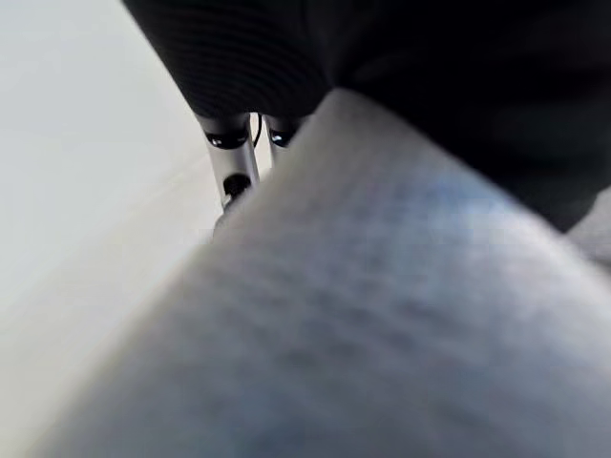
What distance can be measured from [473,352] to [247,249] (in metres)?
0.052

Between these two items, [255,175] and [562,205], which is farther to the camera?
[255,175]

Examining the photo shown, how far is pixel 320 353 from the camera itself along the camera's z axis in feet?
0.201

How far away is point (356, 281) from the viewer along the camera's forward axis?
7.0 centimetres

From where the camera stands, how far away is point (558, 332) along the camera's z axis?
6.0cm

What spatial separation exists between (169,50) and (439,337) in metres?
0.094

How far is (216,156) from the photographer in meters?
0.131

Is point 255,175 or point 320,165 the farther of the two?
point 255,175

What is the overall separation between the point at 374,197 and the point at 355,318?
0.090ft

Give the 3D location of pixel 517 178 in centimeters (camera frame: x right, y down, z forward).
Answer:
(4.4, -1.5, 6.5)

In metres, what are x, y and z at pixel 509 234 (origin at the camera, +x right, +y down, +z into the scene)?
(0.046, -0.003, 0.070)

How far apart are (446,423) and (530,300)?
3.2 centimetres

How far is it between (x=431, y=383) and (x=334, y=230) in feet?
0.119

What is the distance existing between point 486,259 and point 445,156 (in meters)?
0.025

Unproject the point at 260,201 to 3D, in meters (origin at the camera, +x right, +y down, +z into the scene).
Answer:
(-0.013, -0.011, 0.072)

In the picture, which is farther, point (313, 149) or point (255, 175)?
point (255, 175)

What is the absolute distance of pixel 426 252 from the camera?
70 mm

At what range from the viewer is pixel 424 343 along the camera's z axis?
0.205 ft

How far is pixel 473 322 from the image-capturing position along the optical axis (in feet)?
0.209

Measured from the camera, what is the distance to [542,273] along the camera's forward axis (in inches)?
2.58

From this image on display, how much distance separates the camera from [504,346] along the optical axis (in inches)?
2.39
